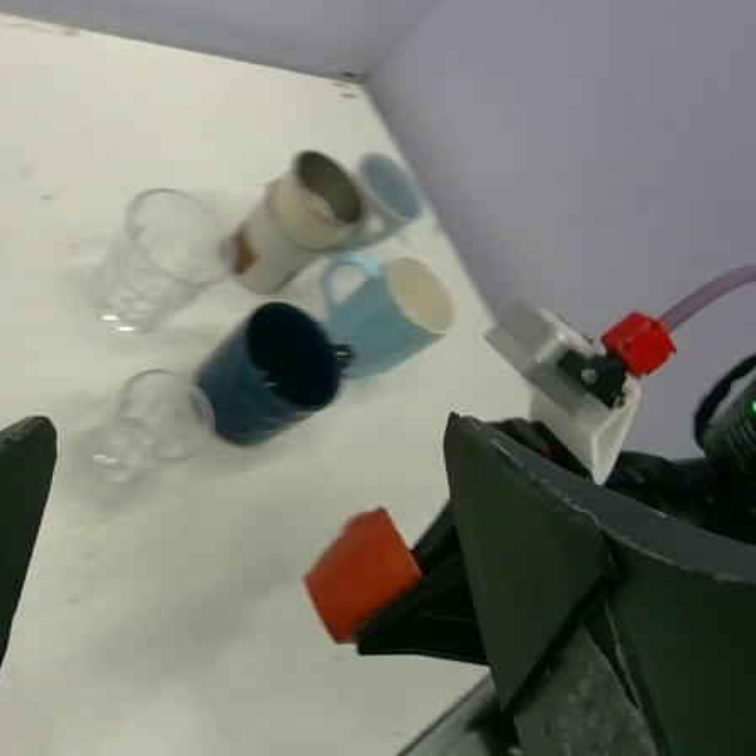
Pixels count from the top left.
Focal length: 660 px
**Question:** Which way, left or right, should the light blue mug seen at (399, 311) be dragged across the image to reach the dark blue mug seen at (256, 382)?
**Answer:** Left.

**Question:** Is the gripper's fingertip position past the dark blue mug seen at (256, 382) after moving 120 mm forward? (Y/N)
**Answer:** N.

